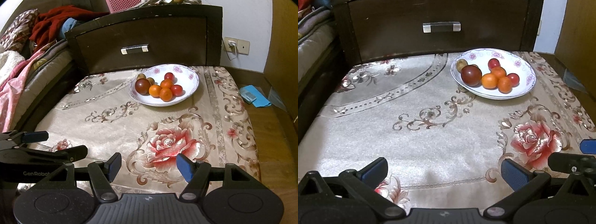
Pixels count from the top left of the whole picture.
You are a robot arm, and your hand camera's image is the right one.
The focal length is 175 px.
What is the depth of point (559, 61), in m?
0.83
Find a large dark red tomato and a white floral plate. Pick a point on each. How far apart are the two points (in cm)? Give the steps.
Large dark red tomato: at (471, 75), depth ≈ 32.3 cm
White floral plate: at (524, 91), depth ≈ 31.2 cm
Gap in the image plane ≈ 11.0 cm
Depth gap = 32.3 - 31.2 = 1.1 cm
Distance = √(gap in the image plane² + depth gap²) = √(11.0² + 1.1²) = 11.1 cm
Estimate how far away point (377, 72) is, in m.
0.41
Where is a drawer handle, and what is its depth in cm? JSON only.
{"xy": [441, 27], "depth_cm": 37.4}
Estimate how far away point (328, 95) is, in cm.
34.5
